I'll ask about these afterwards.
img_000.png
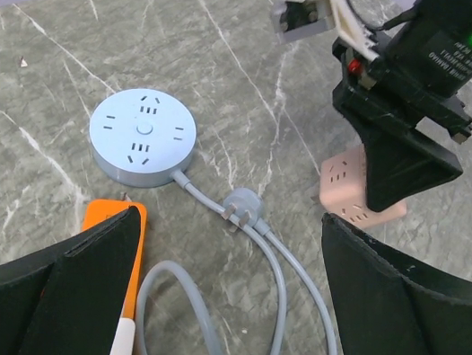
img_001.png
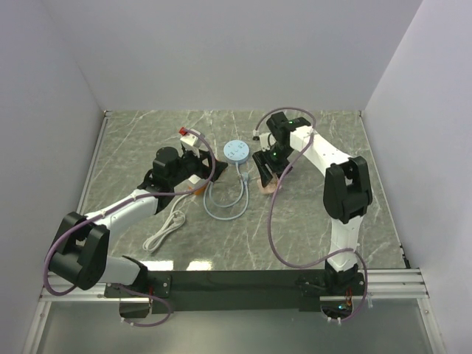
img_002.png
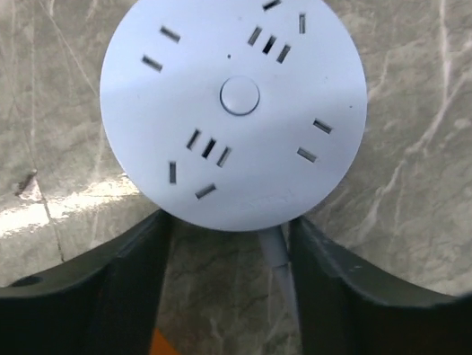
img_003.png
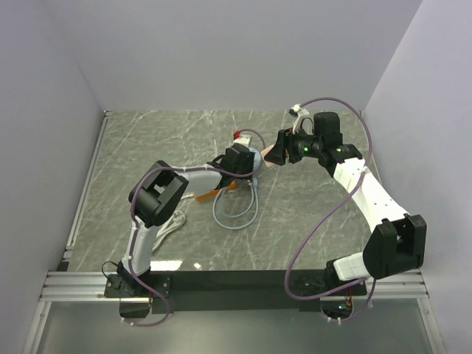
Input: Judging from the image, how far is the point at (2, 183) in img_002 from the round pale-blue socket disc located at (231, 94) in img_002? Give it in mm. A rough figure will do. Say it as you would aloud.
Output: One hundred seven millimetres
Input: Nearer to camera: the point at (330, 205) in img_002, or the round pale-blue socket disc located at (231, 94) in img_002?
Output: The round pale-blue socket disc located at (231, 94) in img_002
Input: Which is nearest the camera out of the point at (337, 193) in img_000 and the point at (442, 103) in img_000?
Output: The point at (442, 103) in img_000
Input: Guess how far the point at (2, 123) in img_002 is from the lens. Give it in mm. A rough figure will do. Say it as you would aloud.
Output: One hundred forty-eight millimetres
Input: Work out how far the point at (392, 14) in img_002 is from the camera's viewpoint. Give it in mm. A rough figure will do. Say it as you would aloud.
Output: One hundred sixty-eight millimetres
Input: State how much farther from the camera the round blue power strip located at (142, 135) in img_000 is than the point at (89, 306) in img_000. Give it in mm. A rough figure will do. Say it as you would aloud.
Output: Two hundred thirty-two millimetres
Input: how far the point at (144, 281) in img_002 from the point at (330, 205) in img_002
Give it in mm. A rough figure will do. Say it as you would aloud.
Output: Ninety-one millimetres
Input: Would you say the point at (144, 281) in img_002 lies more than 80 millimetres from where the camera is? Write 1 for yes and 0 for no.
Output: 1
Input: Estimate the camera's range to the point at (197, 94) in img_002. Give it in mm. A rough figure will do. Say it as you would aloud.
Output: One hundred fifteen millimetres
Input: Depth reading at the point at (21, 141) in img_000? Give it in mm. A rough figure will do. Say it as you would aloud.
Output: Three hundred thirty-seven millimetres
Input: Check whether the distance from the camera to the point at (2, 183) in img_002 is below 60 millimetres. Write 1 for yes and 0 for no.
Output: 0
